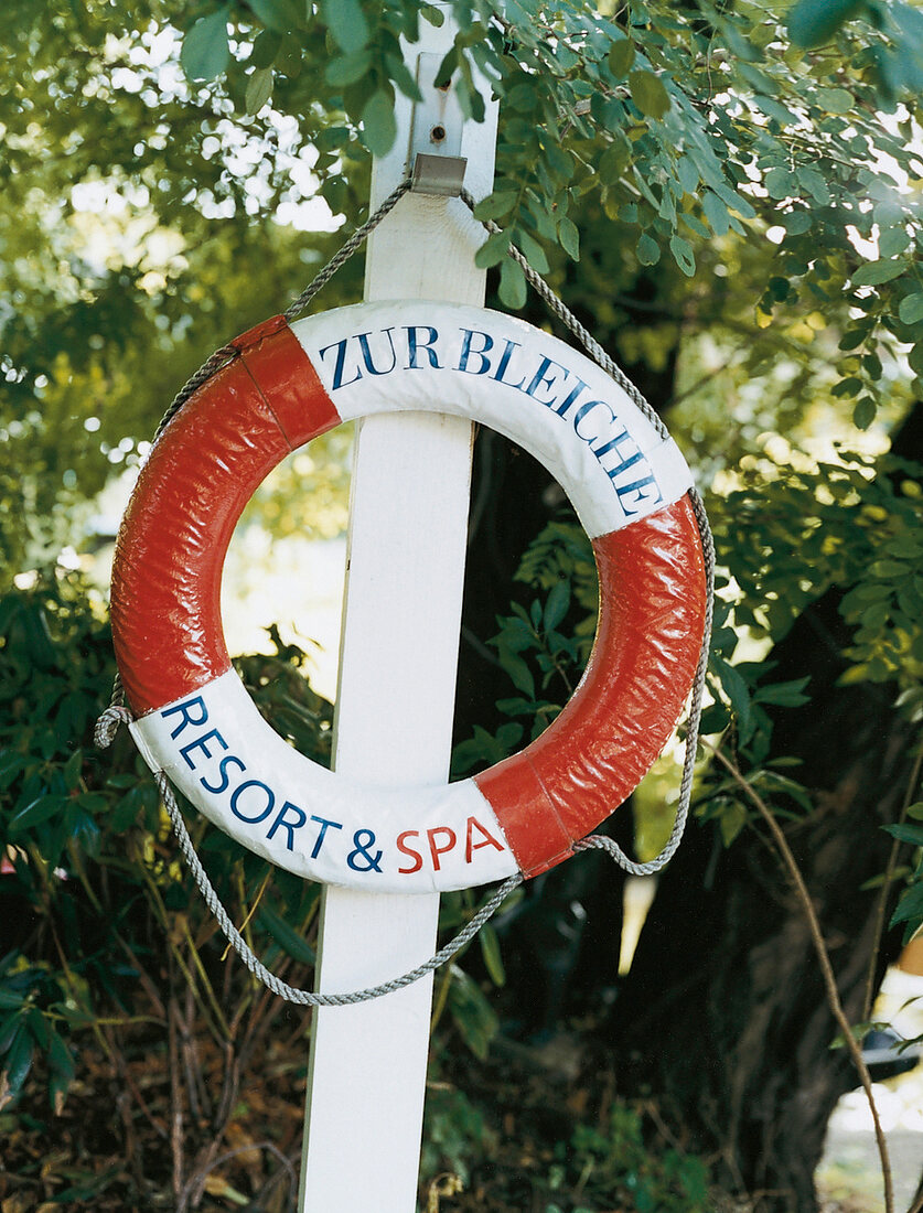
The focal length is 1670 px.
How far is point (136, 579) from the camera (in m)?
2.026
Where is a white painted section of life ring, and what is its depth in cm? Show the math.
Position in the image: (500, 398)
Endpoints: (296, 322), (689, 482)
Apparent size = sqrt((689 - 296)**2 + (482 - 322)**2) = 424 px
True size ~ 50.9 cm
Distance = focal length * true size / apparent size = 1670 * 50.9 / 424 = 200.5 cm
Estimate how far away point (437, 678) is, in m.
2.074
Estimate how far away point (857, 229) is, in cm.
216.8
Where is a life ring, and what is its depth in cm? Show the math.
Position in the image: (315, 403)
Endpoints: (150, 766), (651, 427)
Apparent size = sqrt((651 - 150)**2 + (766 - 427)**2) = 605 px
True size ~ 73.1 cm
Distance = focal length * true size / apparent size = 1670 * 73.1 / 605 = 201.8 cm
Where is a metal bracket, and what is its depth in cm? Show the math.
Position in the image: (436, 133)
Endpoints: (431, 55), (439, 194)
Apparent size = sqrt((439 - 431)**2 + (194 - 55)**2) = 139 px
True size ~ 16.5 cm
Distance = focal length * true size / apparent size = 1670 * 16.5 / 139 = 198.2 cm
